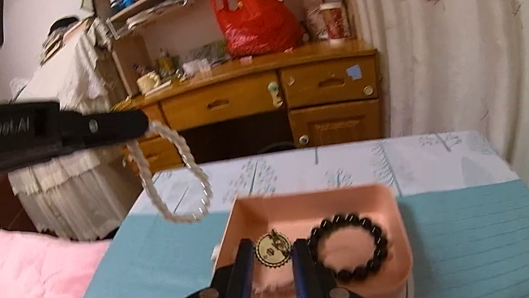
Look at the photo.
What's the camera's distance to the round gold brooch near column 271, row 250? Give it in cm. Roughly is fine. The camera is 13 centimetres from the round gold brooch near column 271, row 250.
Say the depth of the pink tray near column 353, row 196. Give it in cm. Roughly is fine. 27 centimetres, roughly.
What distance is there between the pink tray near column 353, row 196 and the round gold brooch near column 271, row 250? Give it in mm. Estimated: 170 millimetres.
